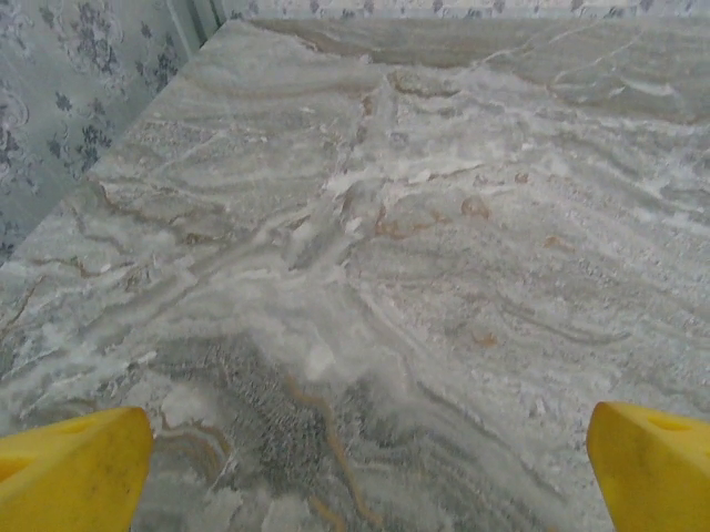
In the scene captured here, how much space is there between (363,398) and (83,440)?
101 millimetres

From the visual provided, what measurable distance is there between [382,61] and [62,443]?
315mm

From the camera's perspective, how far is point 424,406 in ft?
0.516

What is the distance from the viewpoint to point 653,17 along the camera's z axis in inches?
12.82

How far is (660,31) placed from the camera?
0.310 metres

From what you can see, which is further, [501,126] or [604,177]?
[501,126]

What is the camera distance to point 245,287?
7.86 inches

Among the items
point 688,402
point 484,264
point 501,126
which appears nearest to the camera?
point 688,402

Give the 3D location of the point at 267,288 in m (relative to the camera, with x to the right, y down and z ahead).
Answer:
(-0.042, 0.010, 0.198)

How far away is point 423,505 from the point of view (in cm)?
13.7

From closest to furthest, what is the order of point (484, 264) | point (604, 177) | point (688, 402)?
point (688, 402), point (484, 264), point (604, 177)

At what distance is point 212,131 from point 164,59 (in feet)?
0.595

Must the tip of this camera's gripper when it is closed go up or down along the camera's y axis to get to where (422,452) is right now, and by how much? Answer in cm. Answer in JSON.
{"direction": "down", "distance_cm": 2.8}

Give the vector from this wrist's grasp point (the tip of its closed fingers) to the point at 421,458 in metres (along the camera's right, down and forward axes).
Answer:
(0.019, 0.030, 0.053)

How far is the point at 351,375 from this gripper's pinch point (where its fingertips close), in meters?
0.075

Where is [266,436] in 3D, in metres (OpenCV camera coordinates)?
(-0.034, 0.061, 0.156)

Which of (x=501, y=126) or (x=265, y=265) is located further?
(x=501, y=126)

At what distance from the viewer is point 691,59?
0.933 ft

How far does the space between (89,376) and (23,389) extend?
2.7 cm

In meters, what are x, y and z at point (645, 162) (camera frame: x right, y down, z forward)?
(0.150, -0.055, 0.227)

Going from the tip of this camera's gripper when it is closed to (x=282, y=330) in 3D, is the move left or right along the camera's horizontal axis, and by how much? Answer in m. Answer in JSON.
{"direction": "left", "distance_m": 0.034}

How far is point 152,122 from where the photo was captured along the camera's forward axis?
29.9cm

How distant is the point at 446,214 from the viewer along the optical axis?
0.217 m

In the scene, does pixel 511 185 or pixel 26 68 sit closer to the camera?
pixel 511 185

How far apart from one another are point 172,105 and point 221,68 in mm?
56

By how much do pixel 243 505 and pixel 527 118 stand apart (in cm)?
24.9

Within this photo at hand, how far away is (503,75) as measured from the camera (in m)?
0.293
